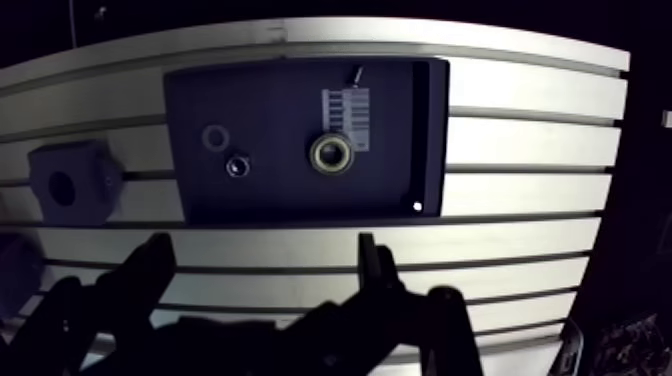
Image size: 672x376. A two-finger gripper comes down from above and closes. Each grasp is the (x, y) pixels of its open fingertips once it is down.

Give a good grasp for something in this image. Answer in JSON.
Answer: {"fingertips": [[297, 153], [369, 149]]}

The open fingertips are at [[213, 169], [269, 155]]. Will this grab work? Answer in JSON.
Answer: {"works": true}

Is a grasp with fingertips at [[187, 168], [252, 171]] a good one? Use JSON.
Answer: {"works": false, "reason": "blocked"}

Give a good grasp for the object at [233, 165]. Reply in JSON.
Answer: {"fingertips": [[218, 161], [264, 163]]}

